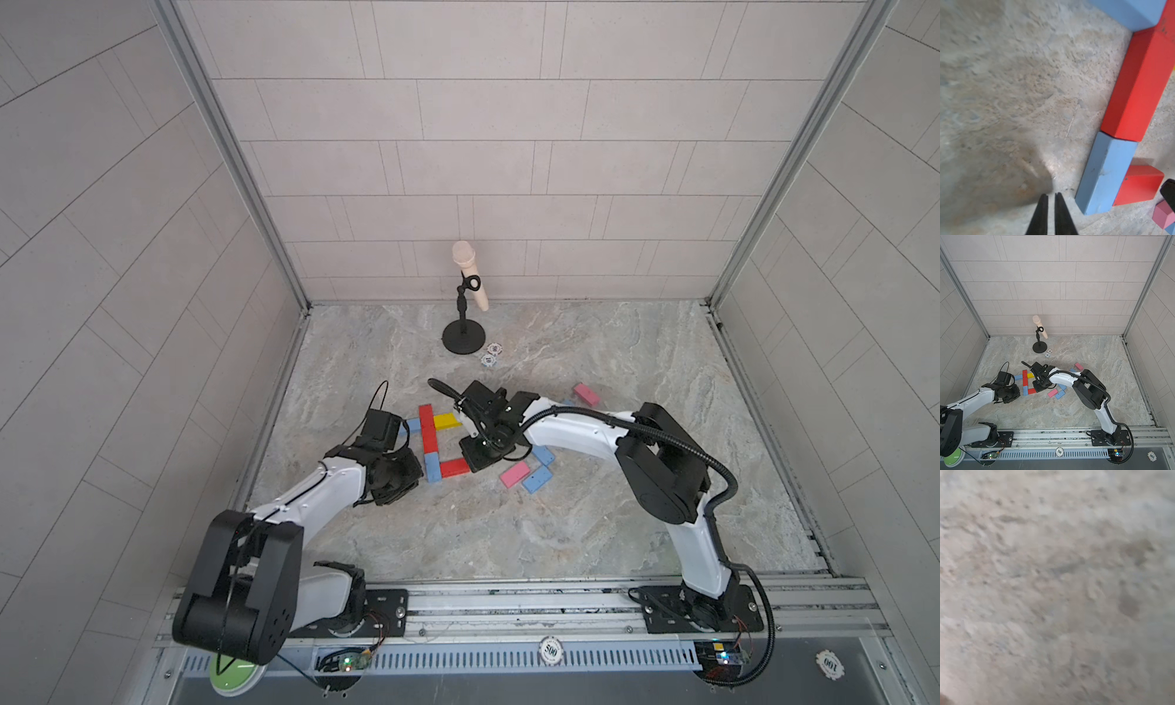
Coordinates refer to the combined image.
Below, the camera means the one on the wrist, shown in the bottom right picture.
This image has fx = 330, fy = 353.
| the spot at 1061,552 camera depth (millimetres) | 96 |
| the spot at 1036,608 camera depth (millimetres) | 97 |
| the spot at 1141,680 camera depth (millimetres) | 102 |
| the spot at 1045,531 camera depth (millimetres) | 95 |
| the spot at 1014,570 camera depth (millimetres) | 96 |
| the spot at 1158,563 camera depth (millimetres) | 99 |
